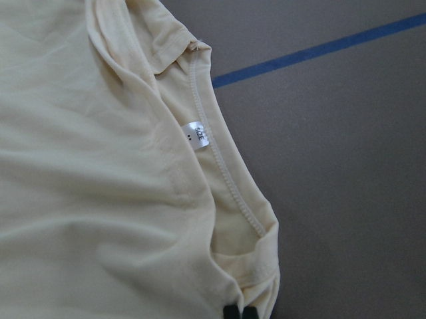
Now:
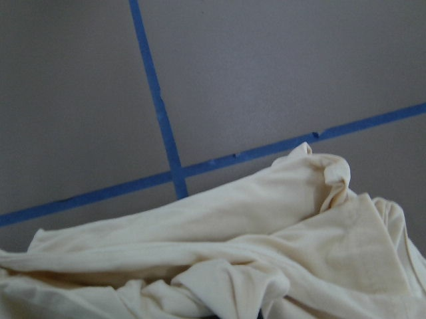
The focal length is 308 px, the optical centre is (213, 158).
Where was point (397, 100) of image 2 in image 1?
[310, 37]
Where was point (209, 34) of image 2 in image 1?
out of view
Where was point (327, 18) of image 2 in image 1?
out of view
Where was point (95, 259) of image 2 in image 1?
out of view
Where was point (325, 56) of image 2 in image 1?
out of view
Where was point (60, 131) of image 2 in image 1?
out of view
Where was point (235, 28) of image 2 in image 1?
out of view
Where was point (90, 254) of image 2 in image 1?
out of view
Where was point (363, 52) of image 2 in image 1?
out of view
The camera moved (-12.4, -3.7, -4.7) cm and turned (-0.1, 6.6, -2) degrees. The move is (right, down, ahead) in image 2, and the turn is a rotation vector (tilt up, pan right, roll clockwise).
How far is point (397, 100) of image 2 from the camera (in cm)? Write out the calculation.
In image 1: (310, 37)
Lens distortion: small
Without the rotation = (310, 37) rotated by (0.1, -6.6, 2) degrees = (276, 43)
Disparity in x = 276 - 397 = -121 px
Pixels from centre = 276 - 213 = 63 px
Depth = (focal length * move right - pixels from centre * move ahead) / disparity = (308 * (-12.4) - 63 * (-4.7)) / (-121) = (-3819.2 - (-296.1)) / (-121) = -3523.1 / (-121) = 29.1 cm
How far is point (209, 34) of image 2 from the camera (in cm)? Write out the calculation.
In image 1: out of view, so can't triangulate
Estimated depth: about 33.7 cm
